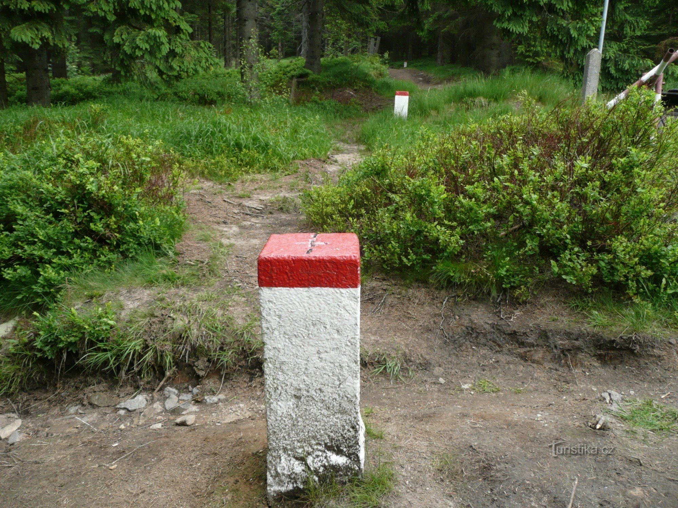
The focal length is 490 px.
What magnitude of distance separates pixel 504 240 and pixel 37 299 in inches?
160

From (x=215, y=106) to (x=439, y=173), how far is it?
26.1 ft

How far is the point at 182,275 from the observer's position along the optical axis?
14.5ft

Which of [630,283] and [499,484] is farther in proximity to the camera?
[630,283]

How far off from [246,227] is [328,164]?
281 cm

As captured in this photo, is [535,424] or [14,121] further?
[14,121]

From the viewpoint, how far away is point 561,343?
3.67m

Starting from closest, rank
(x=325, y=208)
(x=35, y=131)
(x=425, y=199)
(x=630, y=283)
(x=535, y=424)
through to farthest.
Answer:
(x=535, y=424) → (x=630, y=283) → (x=425, y=199) → (x=325, y=208) → (x=35, y=131)

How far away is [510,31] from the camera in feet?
38.4

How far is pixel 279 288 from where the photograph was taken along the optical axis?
6.72 feet

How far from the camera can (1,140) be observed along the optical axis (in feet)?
21.2

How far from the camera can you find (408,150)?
243 inches

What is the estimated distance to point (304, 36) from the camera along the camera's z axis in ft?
88.2

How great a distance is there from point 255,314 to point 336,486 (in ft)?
6.43

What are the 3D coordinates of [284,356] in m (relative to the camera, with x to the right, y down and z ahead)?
(-0.24, 0.45, 2.16)

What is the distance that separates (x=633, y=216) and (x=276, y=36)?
28481mm

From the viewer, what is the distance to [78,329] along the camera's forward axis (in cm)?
377

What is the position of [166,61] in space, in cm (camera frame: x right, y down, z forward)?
(-365, -408, 1041)

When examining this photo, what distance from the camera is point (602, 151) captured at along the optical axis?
13.9 ft

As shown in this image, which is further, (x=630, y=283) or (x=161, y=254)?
(x=161, y=254)

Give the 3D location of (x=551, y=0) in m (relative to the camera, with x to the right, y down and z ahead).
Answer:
(4.78, -5.71, 11.05)

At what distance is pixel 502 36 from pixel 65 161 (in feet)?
36.5

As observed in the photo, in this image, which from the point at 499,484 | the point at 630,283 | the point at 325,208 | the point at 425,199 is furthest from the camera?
the point at 325,208
